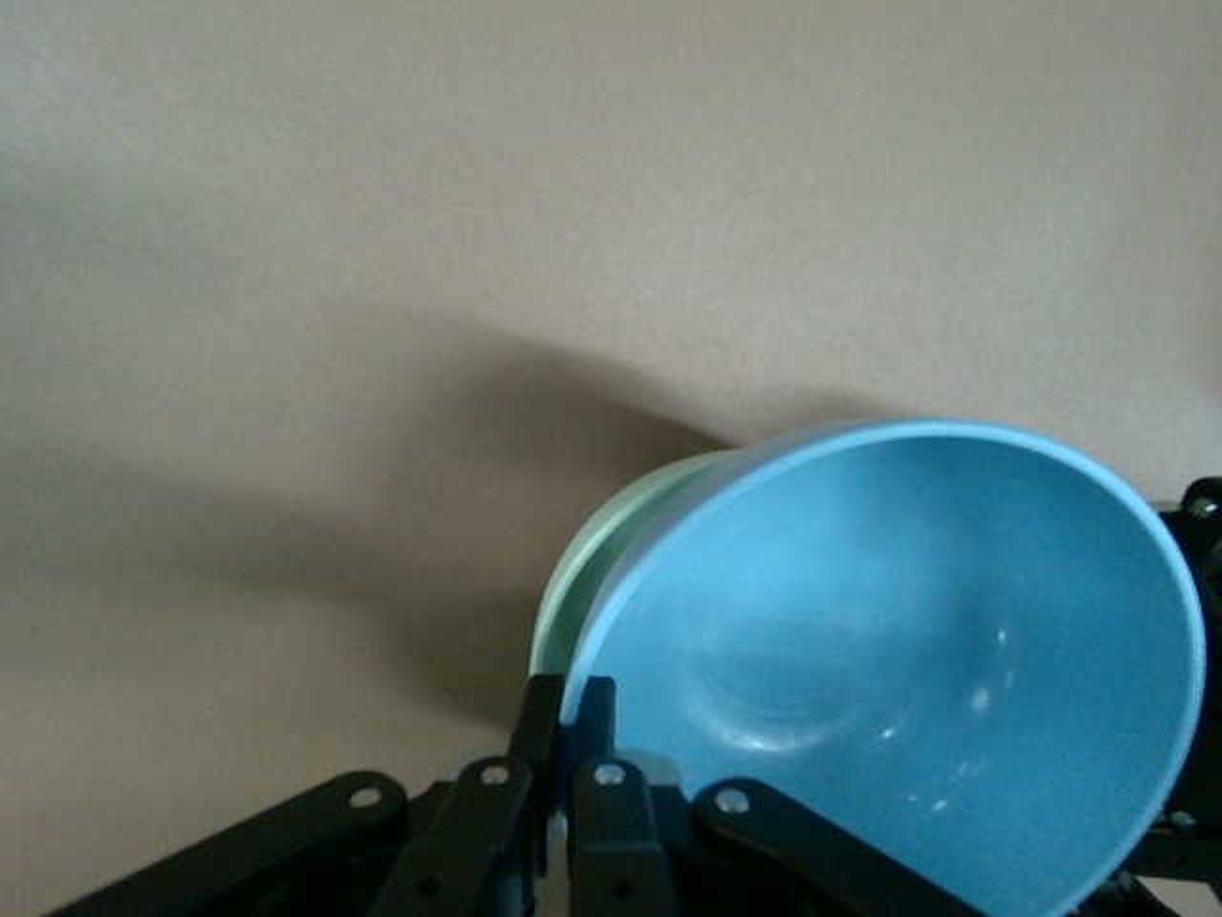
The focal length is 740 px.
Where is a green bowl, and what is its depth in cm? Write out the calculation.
Position in the image: (621, 516)
Opposite edges: (531, 656), (678, 460)
Apparent size = √((678 − 531)² + (656 − 460)²) = 245 px
Physical size ≈ 7.2 cm
Distance = focal length × physical size / apparent size = 740 × 7.2 / 245 = 21.7 cm
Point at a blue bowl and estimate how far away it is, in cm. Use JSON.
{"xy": [923, 625], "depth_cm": 19.3}
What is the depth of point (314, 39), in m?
0.201
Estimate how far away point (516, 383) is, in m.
0.237
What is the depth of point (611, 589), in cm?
14.0
